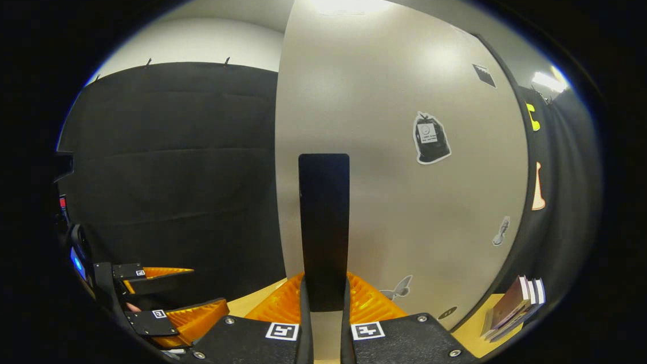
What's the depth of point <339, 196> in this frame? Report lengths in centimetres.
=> 12.0
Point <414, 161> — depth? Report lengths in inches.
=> 6.3
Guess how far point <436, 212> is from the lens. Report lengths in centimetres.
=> 15.5
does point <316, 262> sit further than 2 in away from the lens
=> Yes
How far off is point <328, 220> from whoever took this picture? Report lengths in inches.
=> 4.8
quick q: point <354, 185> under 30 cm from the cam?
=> Yes
